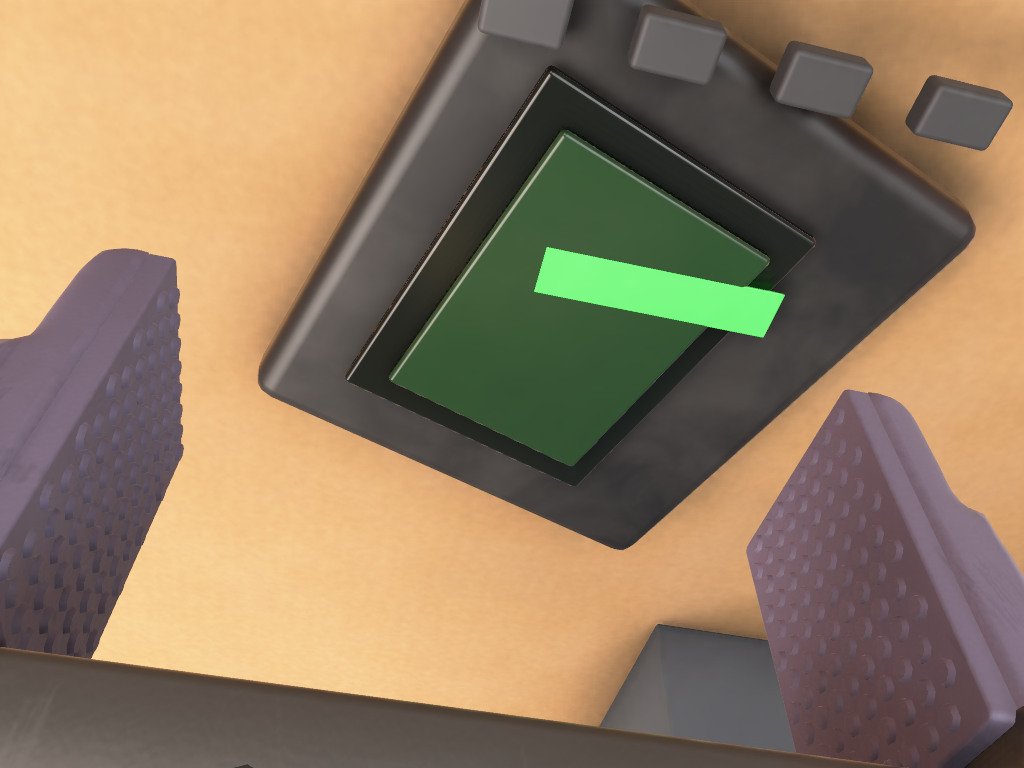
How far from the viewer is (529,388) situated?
34.2cm

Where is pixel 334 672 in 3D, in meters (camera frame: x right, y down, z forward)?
(-0.112, 0.183, 0.543)

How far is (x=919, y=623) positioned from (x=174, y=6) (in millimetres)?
292

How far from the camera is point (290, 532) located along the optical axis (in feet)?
1.502

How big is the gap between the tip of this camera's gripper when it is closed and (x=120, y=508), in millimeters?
54

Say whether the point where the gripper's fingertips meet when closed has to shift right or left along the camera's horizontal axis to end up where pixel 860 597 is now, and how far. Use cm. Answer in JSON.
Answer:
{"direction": "right", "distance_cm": 4.7}

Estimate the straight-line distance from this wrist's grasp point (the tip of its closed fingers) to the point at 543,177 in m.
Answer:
0.171

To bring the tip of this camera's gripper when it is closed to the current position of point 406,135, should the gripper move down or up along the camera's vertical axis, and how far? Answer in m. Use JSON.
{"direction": "up", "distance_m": 0.090}

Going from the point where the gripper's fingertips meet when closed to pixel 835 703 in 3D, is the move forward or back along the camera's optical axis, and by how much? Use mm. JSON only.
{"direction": "back", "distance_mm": 19}

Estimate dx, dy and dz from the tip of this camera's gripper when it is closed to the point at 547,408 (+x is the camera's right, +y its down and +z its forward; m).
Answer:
(0.016, 0.004, 0.218)

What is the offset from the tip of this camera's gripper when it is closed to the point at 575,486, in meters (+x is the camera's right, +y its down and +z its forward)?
(0.030, 0.040, 0.253)

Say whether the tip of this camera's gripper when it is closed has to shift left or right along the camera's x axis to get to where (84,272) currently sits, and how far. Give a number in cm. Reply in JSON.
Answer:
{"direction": "left", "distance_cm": 5.1}

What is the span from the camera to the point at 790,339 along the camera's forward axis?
0.337 m

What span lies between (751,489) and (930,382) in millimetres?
98

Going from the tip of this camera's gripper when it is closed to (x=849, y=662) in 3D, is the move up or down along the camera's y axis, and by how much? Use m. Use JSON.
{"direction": "down", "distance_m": 0.030}

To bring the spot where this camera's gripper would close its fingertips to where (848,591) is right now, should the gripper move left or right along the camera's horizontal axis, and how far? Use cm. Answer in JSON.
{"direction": "right", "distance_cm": 4.7}

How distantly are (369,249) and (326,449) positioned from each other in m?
0.137

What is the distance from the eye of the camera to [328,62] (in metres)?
0.299

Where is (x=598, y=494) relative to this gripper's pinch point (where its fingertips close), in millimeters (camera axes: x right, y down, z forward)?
(42, 45, 264)

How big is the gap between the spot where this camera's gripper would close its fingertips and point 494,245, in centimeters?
17.8
